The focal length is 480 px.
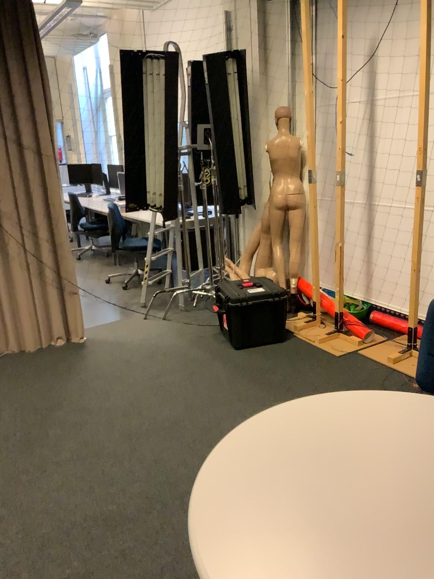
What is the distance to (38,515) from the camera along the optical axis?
2098mm

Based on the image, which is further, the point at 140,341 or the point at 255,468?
the point at 140,341

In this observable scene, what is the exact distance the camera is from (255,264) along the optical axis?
14.9ft

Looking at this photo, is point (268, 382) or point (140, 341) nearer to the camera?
point (268, 382)

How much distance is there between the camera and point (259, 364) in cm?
342

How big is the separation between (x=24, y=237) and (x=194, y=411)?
1885 mm

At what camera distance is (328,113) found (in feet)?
11.3

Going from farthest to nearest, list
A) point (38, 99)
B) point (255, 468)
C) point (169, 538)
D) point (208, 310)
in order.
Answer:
1. point (208, 310)
2. point (38, 99)
3. point (169, 538)
4. point (255, 468)

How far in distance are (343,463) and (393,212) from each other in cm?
272

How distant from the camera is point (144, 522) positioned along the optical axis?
6.63ft

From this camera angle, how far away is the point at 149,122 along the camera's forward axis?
13.1 feet

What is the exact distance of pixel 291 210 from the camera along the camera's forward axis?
13.6ft

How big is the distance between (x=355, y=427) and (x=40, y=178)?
10.0 ft

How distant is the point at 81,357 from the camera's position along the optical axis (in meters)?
3.68

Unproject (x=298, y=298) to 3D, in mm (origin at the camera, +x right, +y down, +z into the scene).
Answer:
(718, 134, 4203)

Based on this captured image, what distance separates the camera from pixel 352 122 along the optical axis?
3.64 meters

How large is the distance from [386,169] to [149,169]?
75.4 inches

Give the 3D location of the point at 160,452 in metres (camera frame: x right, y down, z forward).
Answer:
(-0.28, 0.87, 2.47)

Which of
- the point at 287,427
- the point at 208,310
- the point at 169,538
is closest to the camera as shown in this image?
the point at 287,427

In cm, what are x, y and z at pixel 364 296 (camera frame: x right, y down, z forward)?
(122, 11, 398)

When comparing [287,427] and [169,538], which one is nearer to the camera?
[287,427]

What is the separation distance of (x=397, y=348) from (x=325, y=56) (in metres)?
2.11

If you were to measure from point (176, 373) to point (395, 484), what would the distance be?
2.34 m
